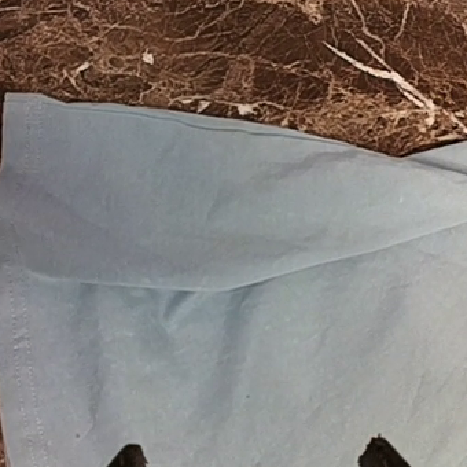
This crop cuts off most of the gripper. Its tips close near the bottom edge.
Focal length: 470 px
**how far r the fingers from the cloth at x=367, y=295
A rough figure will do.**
15 centimeters

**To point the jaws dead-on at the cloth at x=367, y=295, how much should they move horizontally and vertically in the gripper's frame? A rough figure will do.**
right by 6 centimeters and down by 5 centimeters

